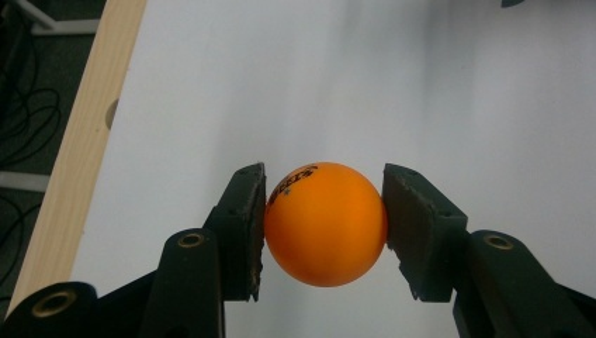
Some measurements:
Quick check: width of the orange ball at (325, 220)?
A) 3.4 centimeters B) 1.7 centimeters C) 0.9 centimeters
A)
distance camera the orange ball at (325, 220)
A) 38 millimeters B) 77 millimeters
B)
